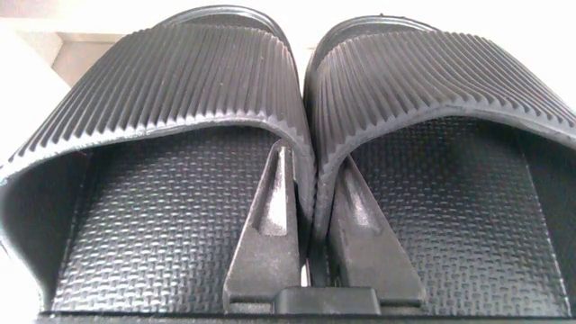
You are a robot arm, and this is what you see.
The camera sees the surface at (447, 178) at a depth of 13 cm.
